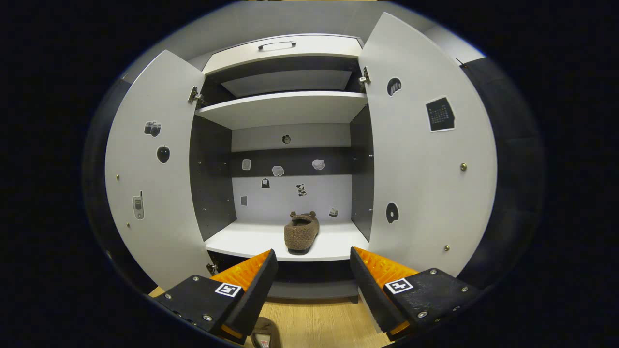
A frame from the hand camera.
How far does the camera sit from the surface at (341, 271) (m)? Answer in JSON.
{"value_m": 0.499}
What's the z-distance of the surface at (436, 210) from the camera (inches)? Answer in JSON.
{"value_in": 5.1}
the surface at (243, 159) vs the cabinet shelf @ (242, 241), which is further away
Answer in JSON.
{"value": "surface at (243, 159)"}
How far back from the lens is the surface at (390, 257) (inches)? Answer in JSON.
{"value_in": 8.6}
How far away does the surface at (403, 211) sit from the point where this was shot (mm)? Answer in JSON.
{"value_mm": 202}
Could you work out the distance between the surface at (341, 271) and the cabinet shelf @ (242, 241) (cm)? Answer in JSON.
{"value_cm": 39.9}
